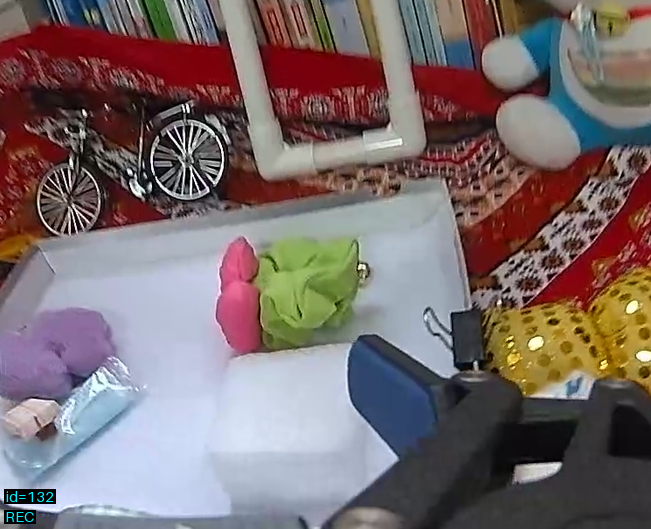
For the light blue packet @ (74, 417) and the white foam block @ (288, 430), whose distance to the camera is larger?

the light blue packet

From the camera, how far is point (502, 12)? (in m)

0.469 metres

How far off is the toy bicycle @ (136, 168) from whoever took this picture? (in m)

0.525 metres

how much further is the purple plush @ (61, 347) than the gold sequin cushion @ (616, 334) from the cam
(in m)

0.076 metres

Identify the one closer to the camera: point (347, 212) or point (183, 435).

point (183, 435)

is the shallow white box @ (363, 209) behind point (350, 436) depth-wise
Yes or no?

yes

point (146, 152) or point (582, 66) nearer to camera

point (582, 66)

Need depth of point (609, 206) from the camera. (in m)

0.398 metres

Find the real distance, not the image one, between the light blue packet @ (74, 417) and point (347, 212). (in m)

0.209 metres

